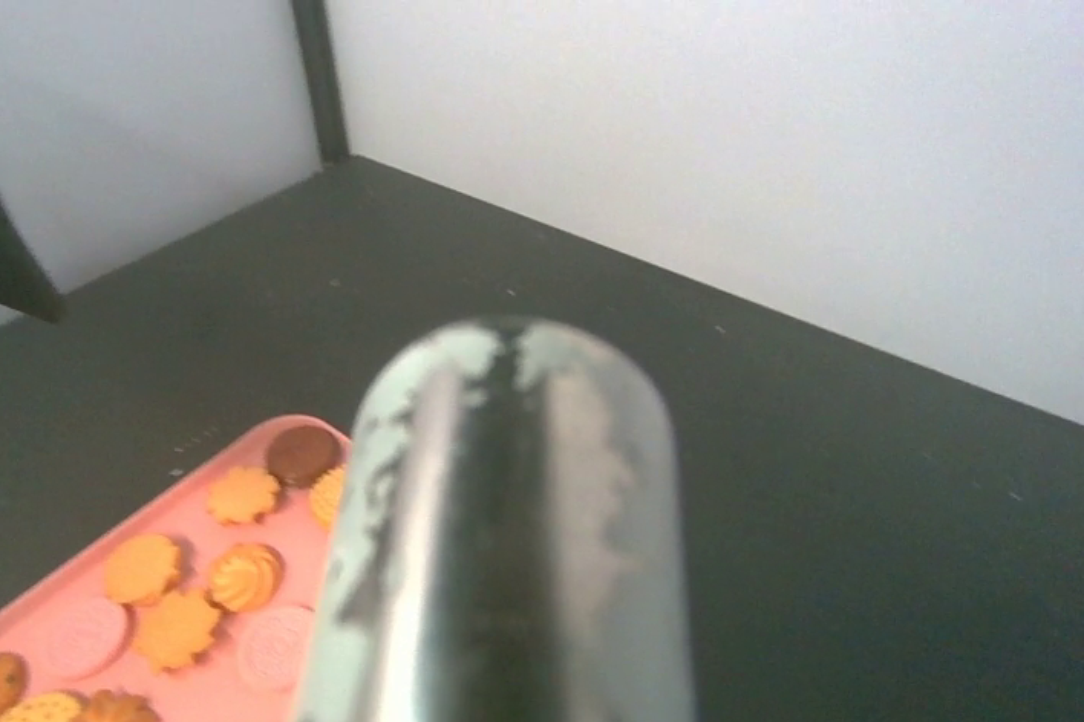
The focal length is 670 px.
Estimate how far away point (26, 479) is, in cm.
43.9
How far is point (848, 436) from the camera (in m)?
0.424
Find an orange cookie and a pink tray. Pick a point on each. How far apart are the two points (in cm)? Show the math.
Orange cookie: pixel (144, 559), depth ≈ 36.8 cm
Pink tray: pixel (202, 699), depth ≈ 32.2 cm
Difference across the image ≈ 7.5 cm
Depth difference = 36.8 - 32.2 = 4.6 cm
Straight-line distance = √(difference across the image² + depth difference²) = √(7.5² + 4.6²) = 8.8 cm
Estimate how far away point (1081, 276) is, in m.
0.395
